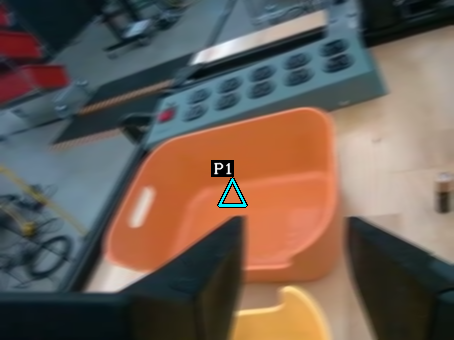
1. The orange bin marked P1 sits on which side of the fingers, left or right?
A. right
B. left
B
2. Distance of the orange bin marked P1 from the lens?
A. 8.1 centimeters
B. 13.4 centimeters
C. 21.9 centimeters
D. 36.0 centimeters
D
